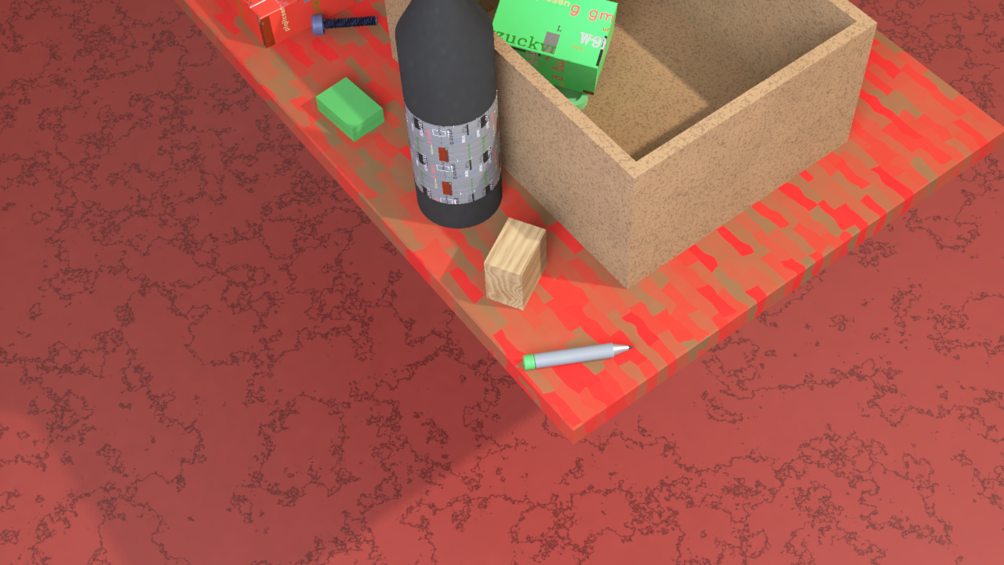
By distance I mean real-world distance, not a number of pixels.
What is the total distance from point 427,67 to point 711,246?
0.35 metres

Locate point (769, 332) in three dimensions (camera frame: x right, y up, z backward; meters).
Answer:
(0.397, -0.074, -2.082)

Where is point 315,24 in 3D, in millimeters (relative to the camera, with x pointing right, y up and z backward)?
(-207, 286, -1560)

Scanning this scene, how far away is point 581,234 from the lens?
4.539ft

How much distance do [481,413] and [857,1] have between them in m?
1.05

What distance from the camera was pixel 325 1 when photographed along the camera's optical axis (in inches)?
61.90

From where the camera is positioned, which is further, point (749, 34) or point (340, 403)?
point (340, 403)

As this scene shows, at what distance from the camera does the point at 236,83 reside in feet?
7.90

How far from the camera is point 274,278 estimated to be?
216.9cm

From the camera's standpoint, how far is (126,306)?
2.15m

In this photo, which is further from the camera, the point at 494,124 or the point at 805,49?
the point at 805,49

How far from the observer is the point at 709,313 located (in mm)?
1345

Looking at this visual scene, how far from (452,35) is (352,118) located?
291 millimetres

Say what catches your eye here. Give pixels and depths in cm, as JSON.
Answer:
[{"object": "block", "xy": [515, 264], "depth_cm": 131.4}, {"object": "marker", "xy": [573, 355], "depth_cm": 130.8}]

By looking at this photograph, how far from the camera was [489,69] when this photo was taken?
1.26 m

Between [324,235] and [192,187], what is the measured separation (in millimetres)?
246

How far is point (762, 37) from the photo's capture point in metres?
1.46
